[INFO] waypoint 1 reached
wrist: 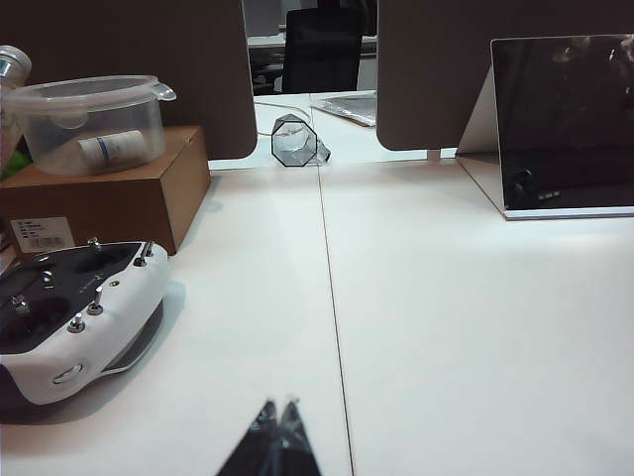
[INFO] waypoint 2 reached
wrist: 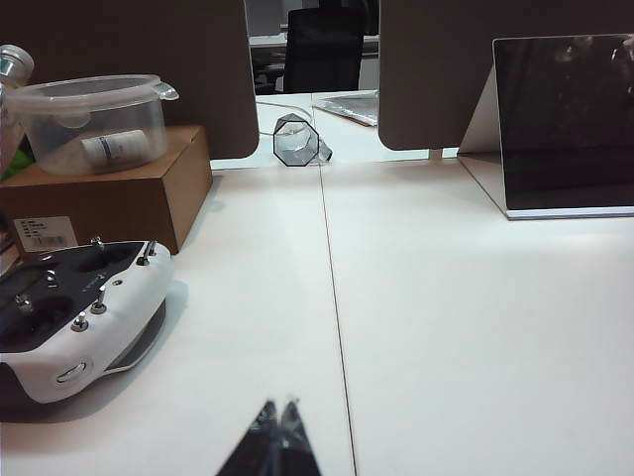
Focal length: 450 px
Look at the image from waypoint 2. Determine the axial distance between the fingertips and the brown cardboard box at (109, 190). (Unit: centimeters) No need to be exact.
Approximately 36 cm.
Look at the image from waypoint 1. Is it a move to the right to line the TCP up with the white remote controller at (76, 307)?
No.
